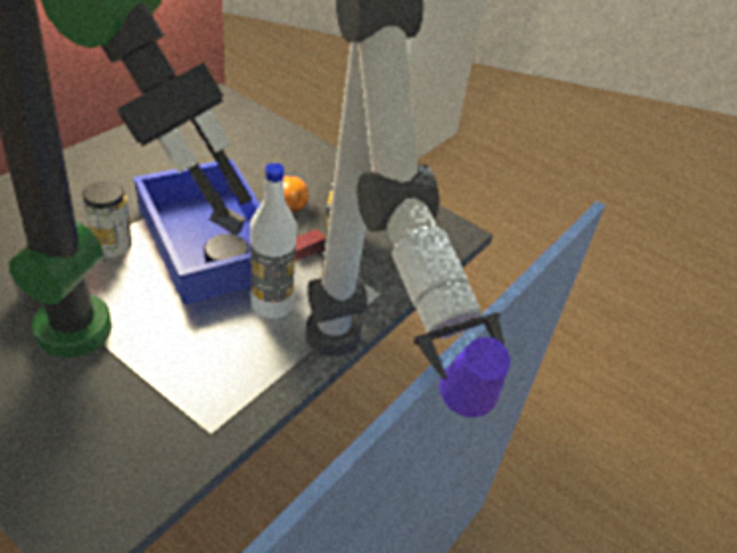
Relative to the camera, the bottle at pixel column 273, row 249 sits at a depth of 119.3 cm.
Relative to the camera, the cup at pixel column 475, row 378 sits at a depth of 75.1 cm.
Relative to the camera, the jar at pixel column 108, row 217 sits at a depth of 130.6 cm.
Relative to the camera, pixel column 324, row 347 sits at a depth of 123.7 cm.
